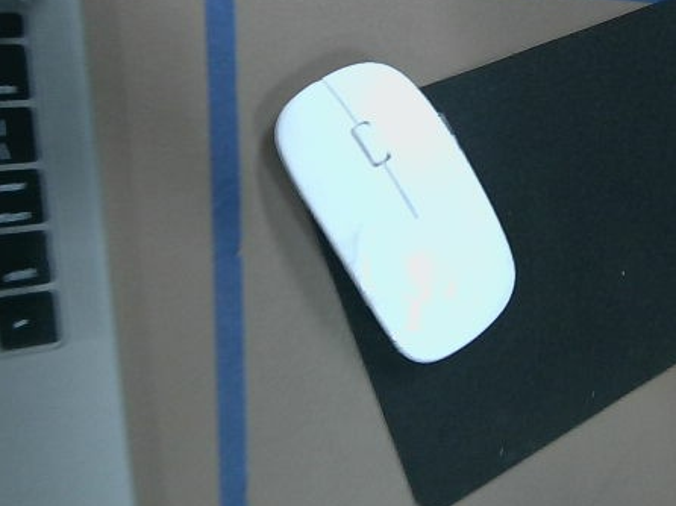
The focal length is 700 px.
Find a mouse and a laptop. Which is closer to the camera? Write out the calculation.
Mouse: at (396, 211), depth ≈ 24.5 cm
Laptop: at (8, 253), depth ≈ 21.0 cm
Depths: 21.0 < 24.5
Closer to the camera: laptop
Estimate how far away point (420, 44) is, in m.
0.272
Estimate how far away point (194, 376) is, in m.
0.242
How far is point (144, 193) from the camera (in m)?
0.233
